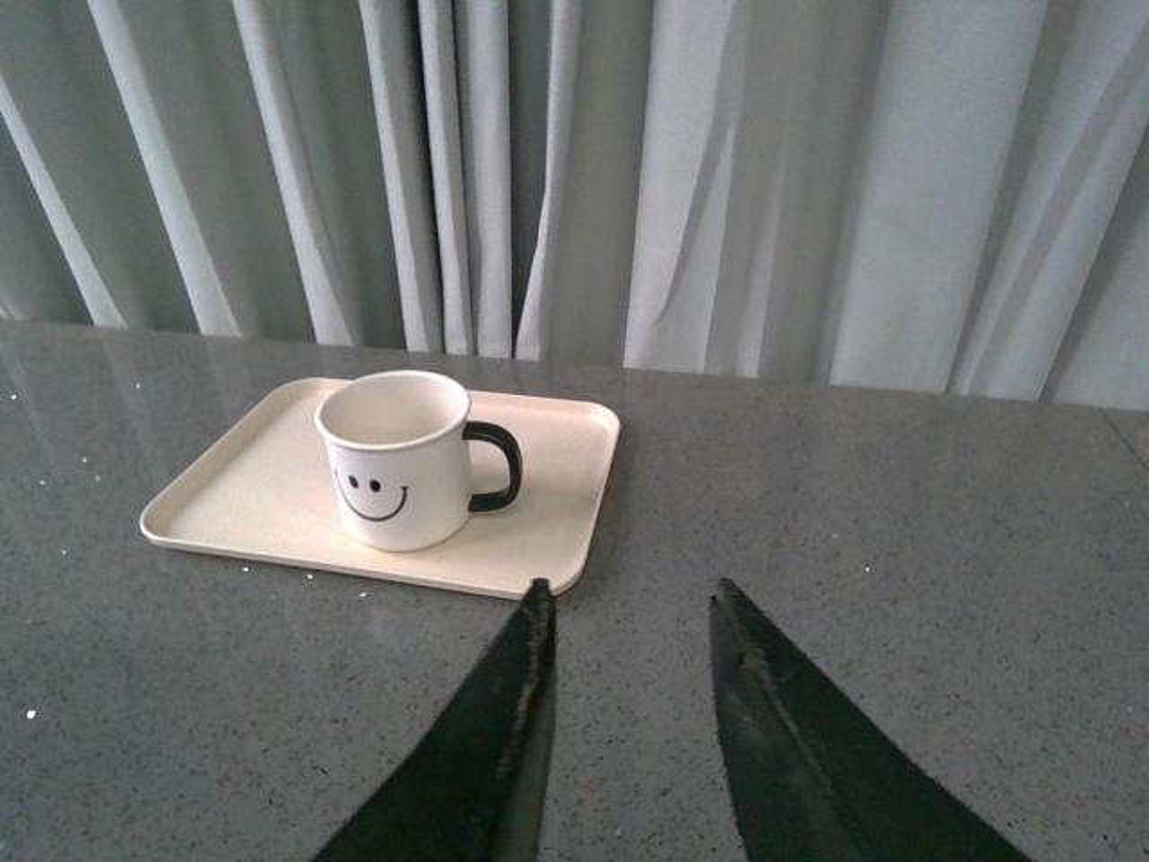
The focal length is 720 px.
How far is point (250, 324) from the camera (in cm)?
76.7
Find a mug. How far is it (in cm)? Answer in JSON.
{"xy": [401, 501], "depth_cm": 43.9}
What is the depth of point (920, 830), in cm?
5.9
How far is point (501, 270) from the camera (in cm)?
66.1
